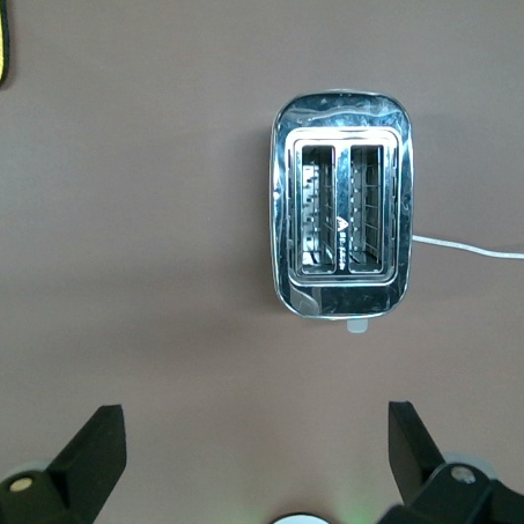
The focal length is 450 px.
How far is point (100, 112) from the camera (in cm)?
64.2
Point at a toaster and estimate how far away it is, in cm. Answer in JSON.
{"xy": [341, 142], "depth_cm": 47.5}
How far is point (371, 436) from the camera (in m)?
0.714
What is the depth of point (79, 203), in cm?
65.8
